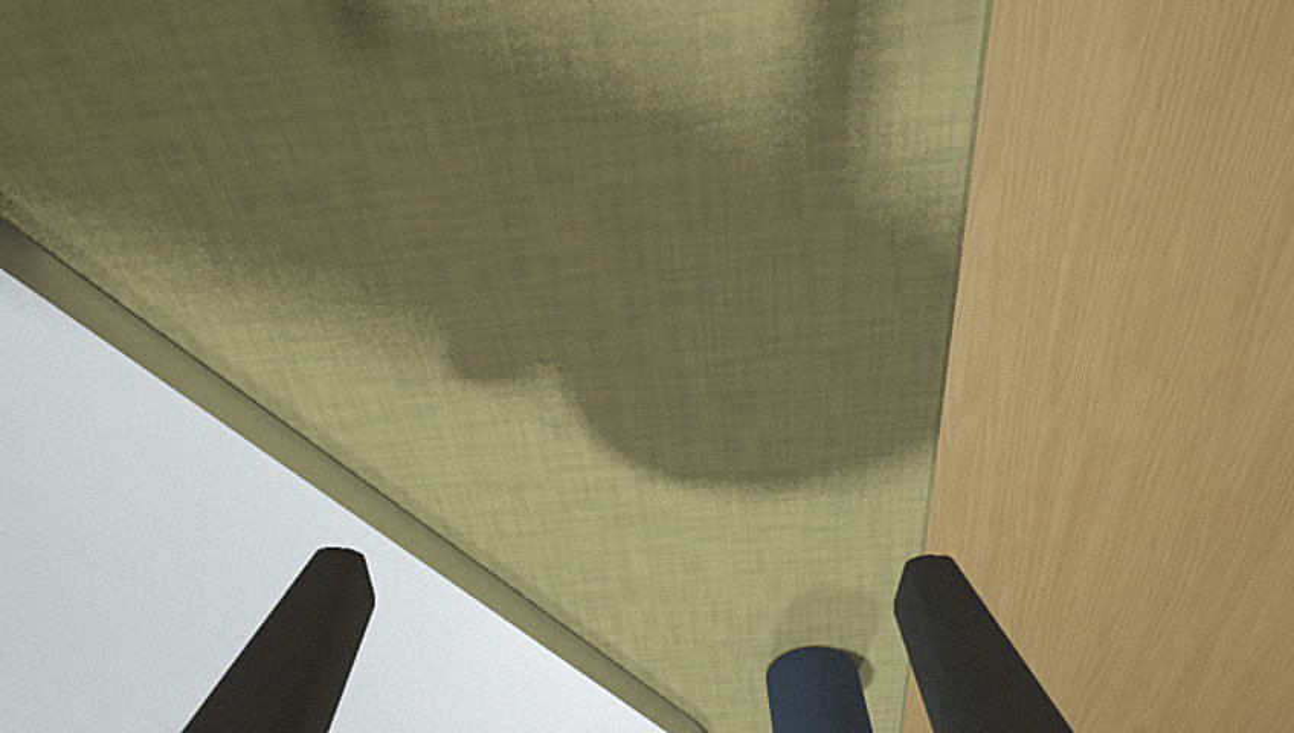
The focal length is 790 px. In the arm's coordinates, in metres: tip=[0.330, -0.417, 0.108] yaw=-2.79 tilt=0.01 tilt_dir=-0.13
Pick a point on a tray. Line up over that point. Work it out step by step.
Tray: at (214, 547)
Spot straight below the gripper: (640, 353)
Gap right in the image ≈ -0.111 m
Gap up in the image ≈ -0.062 m
Image right, in the arm's axes = (cos(yaw), sin(yaw)) = (cos(-2.79), sin(-2.79)) = (-0.939, -0.344)
Image up, in the arm's axes = (-sin(yaw), cos(yaw)) = (0.344, -0.939)
Move = gap right · image right + gap up · image up = -0.111 · (-0.939, -0.344) + (-0.062) · (0.344, -0.939) = (0.083, 0.096) m
New position = tip + move = (0.330, -0.417) + (0.083, 0.096) = (0.413, -0.321) m
Length of the move = √(0.083² + 0.096²) = 0.127 m
Already lined up (within 0.02 m)? 0.127 ≥ 0.02, so no
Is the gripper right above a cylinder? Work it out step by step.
Cylinder: at (817, 694)
Spot straight below the gripper: (640, 353)
Gap right in the image ≈ 0.052 m
Gap up in the image ≈ -0.103 m
Image right, in the arm's axes = (cos(yaw), sin(yaw)) = (cos(-2.79), sin(-2.79)) = (-0.939, -0.344)
Image up, in the arm's axes = (-sin(yaw), cos(yaw)) = (0.344, -0.939)
Move = gap right · image right + gap up · image up = 0.052 · (-0.939, -0.344) + (-0.103) · (0.344, -0.939) = (-0.084, 0.079) m
New position = tip + move = (0.330, -0.417) + (-0.084, 0.079) = (0.246, -0.338) m
Length of the move = √((-0.084)² + 0.079²) = 0.115 m
Lined up (within 0.02 m)? 0.115 ≥ 0.02, so no
